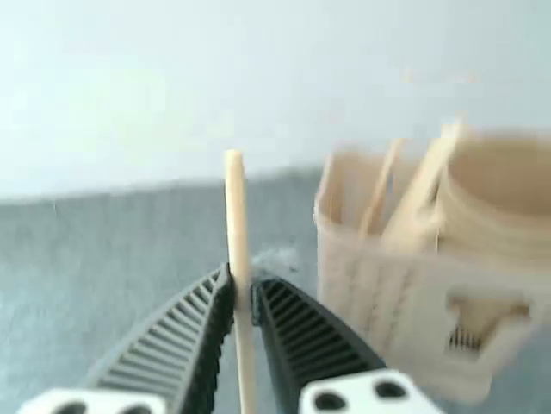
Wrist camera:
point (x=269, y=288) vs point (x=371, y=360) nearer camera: point (x=371, y=360)
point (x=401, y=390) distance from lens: 74 millimeters
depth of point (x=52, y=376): 304 millimeters
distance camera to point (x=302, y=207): 436 millimeters
